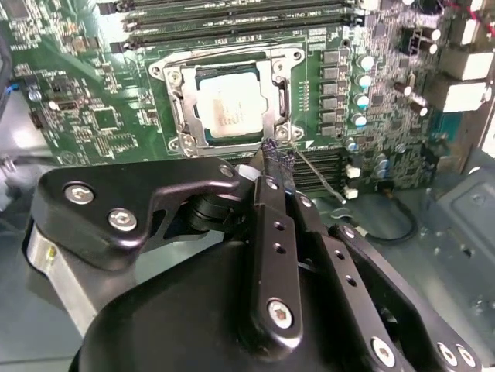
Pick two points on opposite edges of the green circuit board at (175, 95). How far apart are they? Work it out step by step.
Actual span ≈ 26.6 cm
Opposite edges: (25, 95), (403, 95)
Span in pixels = 403 - 25 = 378 px
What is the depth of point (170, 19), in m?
0.185
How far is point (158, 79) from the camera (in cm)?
20.7
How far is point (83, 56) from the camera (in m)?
0.198
